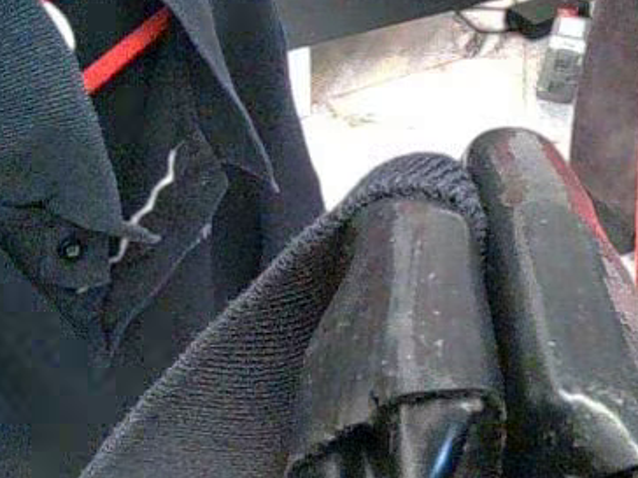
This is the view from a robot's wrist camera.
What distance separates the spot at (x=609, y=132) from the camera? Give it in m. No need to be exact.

0.93m

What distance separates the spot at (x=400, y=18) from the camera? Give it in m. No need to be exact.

1.12m

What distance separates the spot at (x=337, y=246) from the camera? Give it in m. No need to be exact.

0.09m

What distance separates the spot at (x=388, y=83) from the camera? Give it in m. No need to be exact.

1.34m

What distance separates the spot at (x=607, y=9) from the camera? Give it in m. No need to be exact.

0.87m

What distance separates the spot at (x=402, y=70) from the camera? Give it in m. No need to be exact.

1.37m

